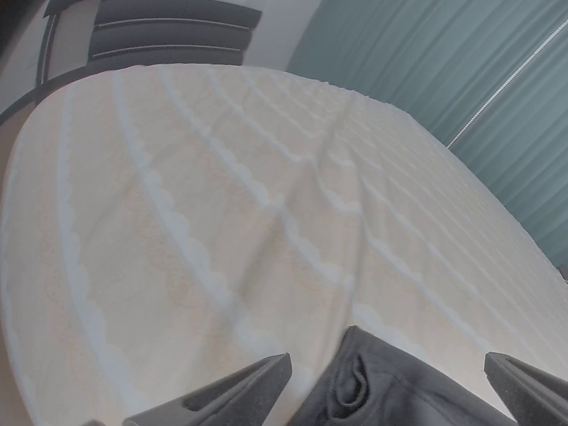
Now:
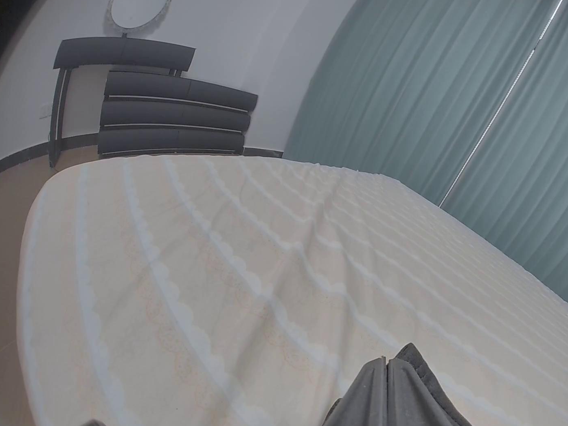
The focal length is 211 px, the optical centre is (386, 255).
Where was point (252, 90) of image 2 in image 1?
[255, 6]
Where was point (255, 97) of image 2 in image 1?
[258, 13]
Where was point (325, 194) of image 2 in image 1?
[335, 113]
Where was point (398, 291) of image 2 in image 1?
[409, 221]
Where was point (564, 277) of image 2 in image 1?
[556, 245]
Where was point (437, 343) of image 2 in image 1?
[445, 278]
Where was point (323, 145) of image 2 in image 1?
[329, 69]
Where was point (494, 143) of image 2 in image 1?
[515, 96]
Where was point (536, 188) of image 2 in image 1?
[548, 151]
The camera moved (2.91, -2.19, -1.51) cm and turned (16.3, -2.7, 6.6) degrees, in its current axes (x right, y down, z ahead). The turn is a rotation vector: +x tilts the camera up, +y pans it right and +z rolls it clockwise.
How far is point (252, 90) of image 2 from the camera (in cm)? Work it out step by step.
Same point in image 1: (255, 6)
Lens distortion: too large to triangulate
Estimated depth ≈ 134.8 cm
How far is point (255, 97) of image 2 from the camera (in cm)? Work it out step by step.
Same point in image 1: (258, 13)
Lens distortion: too large to triangulate
Estimated depth ≈ 140.4 cm
